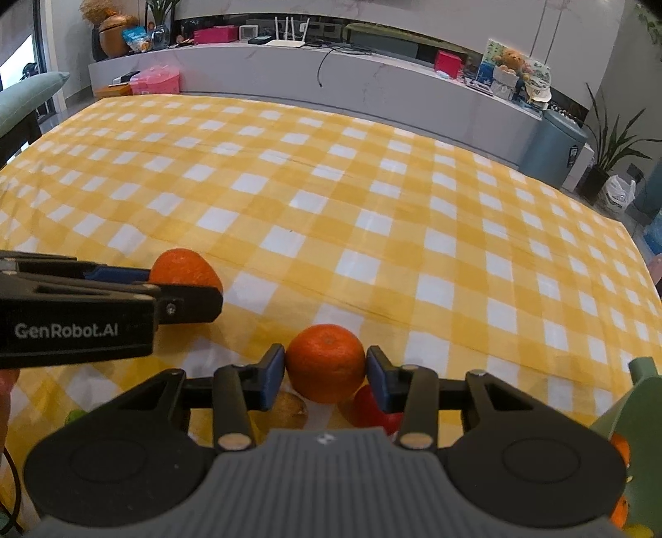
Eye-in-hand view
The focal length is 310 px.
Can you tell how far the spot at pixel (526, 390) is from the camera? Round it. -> ~0.18 metres
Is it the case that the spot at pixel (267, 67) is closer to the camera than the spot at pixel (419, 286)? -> no
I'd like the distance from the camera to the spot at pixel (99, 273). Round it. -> ~0.14 metres
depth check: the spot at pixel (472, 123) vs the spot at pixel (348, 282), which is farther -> the spot at pixel (472, 123)
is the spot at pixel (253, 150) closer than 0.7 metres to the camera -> yes
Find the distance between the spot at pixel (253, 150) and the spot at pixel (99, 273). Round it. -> ~0.24 metres
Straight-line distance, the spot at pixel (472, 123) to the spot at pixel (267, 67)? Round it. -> ~1.12 metres
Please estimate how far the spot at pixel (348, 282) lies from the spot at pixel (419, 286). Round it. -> ~0.06 metres
